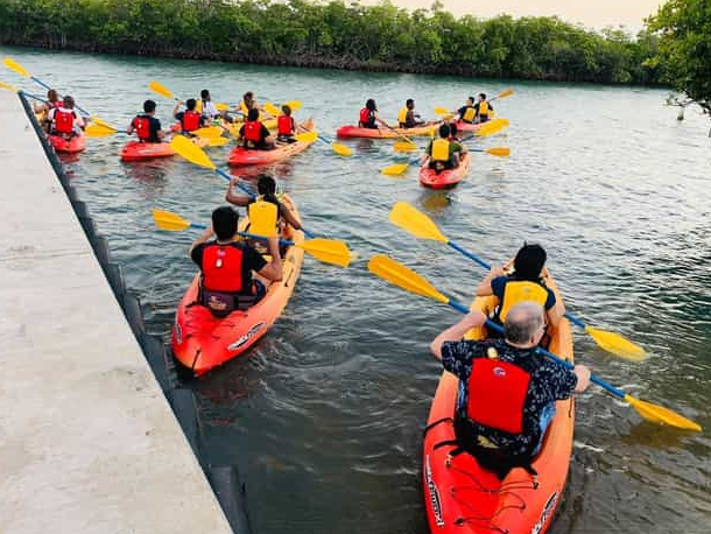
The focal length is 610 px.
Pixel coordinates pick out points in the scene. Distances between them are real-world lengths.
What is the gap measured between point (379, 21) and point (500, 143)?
110ft

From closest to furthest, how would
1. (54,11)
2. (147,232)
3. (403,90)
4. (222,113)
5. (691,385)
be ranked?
(691,385) → (147,232) → (222,113) → (403,90) → (54,11)

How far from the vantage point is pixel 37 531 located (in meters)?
2.39

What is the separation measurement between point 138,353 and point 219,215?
1818mm

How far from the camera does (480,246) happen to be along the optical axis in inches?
384

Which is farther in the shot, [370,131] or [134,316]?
[370,131]

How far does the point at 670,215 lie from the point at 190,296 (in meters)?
10.2

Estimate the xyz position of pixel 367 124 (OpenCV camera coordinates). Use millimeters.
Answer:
(353, -4096, 17411)

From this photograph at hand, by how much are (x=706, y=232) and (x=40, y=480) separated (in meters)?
11.5

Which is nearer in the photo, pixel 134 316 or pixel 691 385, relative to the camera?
pixel 134 316

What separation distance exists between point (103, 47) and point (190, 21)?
6784 mm

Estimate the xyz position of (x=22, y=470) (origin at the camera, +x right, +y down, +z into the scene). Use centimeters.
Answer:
(-144, 88, 267)

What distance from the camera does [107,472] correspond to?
271 cm

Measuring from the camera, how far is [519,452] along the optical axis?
12.5 feet

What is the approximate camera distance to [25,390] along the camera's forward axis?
3.21m

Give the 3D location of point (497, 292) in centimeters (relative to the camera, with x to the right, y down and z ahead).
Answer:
(115, 20, 493)

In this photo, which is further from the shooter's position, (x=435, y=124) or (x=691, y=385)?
(x=435, y=124)

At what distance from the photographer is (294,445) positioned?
4860 millimetres

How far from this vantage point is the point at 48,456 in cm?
276

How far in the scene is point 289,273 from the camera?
6.90m

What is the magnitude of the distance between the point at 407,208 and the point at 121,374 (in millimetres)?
3919

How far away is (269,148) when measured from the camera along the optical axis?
13.5m

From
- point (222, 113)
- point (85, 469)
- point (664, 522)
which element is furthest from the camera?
point (222, 113)
